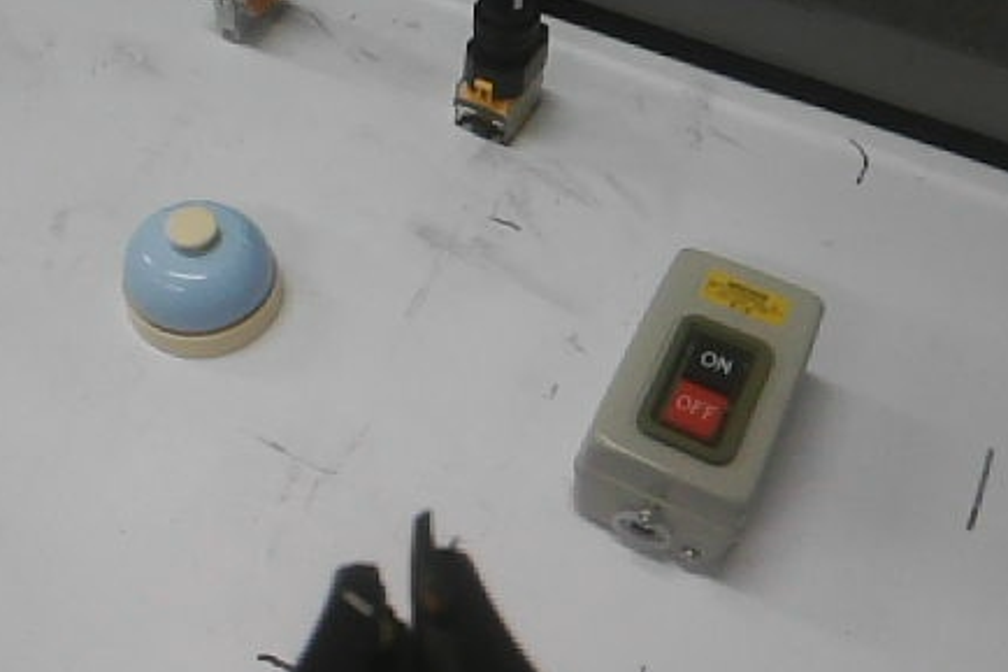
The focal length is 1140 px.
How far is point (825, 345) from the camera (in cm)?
45.2
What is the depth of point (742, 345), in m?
0.387
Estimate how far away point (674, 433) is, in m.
0.367
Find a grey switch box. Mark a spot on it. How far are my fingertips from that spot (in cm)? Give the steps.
Where the fingertips would meet: at (415, 649), depth: about 11.7 cm
Grey switch box: at (667, 468), depth: about 36.3 cm
Forward = object depth - fingertip depth = 36.3 - 11.7 = 24.6 cm
Right of the fingertips: about 8.6 cm
Down from the fingertips: about 1.0 cm
Total distance = sqrt(forward^2 + right^2 + down^2) = sqrt(24.6^2 + 8.6^2 + 1.0^2) = 26.1 cm
